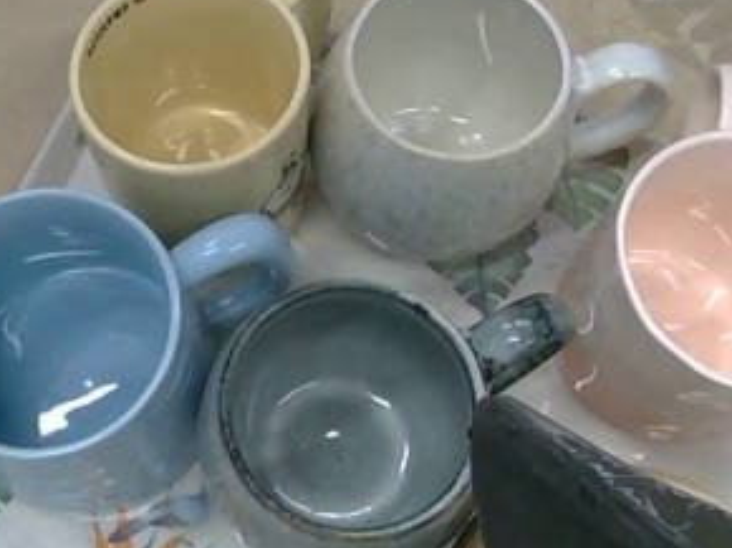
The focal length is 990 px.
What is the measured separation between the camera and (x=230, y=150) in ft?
1.283

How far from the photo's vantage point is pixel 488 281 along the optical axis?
40.5cm

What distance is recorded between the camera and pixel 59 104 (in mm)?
423

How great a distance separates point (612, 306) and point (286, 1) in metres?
0.151

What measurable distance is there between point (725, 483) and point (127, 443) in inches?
8.87

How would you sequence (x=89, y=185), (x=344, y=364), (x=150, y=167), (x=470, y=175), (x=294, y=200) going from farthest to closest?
1. (x=89, y=185)
2. (x=294, y=200)
3. (x=344, y=364)
4. (x=470, y=175)
5. (x=150, y=167)

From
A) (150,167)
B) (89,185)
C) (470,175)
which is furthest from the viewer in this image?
(89,185)

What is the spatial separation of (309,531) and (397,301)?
7.5 cm

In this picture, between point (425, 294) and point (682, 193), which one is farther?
point (425, 294)

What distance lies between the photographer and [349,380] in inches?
14.32

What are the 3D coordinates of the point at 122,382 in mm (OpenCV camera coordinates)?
(-95, 42, 376)

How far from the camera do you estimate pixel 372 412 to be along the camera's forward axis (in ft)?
1.193

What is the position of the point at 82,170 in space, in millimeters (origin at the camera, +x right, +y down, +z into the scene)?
(-122, -45, 410)

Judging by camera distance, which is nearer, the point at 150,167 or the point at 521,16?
the point at 150,167

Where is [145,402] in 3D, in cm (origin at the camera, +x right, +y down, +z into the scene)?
(-6.7, 3.9, 29.0)

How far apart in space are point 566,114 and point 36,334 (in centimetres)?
20.9

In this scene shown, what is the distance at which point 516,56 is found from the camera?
0.362m

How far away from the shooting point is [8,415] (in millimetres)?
354

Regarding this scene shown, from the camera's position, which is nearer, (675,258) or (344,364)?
(344,364)

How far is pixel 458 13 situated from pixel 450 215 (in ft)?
0.247

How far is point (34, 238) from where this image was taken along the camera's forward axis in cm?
32.9

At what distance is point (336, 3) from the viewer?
453mm

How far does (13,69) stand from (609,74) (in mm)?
254
